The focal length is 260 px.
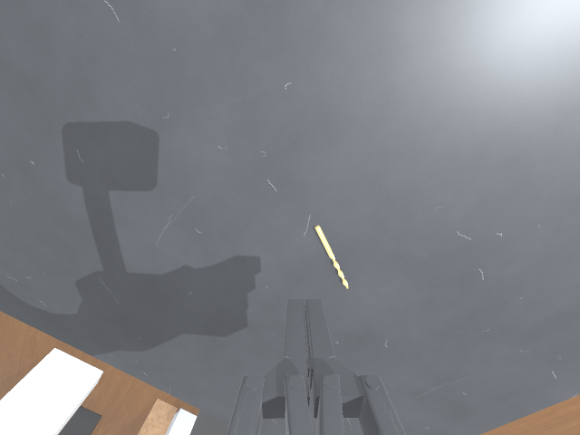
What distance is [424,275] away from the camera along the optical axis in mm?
191

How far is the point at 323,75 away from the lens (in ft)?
0.468

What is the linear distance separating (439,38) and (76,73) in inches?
8.02

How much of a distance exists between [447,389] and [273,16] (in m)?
0.319

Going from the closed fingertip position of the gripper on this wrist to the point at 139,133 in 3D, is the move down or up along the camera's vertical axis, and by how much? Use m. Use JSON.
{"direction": "up", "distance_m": 0.101}

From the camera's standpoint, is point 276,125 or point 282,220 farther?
point 282,220

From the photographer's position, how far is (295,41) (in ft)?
0.450

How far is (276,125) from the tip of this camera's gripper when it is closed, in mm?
105

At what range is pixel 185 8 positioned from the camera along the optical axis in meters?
0.137

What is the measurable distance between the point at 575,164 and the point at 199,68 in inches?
8.45

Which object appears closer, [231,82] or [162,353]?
[231,82]

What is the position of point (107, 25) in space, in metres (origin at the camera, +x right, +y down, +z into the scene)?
(-0.100, -0.105, 0.146)

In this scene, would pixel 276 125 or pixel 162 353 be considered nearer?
pixel 276 125

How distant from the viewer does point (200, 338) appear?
257 millimetres

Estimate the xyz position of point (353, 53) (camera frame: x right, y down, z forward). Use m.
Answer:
(0.033, -0.084, 0.136)

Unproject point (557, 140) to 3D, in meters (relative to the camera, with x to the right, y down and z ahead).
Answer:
(0.143, -0.041, 0.142)

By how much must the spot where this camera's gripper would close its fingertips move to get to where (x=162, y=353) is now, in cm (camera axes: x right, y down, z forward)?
(-14.0, 9.6, 14.2)

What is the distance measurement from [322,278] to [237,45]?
6.35 inches

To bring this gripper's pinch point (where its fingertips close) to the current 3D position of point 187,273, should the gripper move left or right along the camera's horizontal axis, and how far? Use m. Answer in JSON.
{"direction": "left", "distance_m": 0.093}

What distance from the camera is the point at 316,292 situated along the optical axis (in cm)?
21.1

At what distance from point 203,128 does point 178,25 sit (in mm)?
52

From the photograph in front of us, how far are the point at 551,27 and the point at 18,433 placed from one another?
2.320 m

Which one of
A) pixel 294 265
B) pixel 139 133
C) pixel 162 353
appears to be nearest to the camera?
pixel 139 133

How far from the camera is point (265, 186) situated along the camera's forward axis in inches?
6.93

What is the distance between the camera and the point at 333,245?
189 mm

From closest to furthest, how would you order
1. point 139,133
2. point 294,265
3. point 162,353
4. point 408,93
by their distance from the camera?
point 408,93
point 139,133
point 294,265
point 162,353

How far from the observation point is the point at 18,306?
272mm
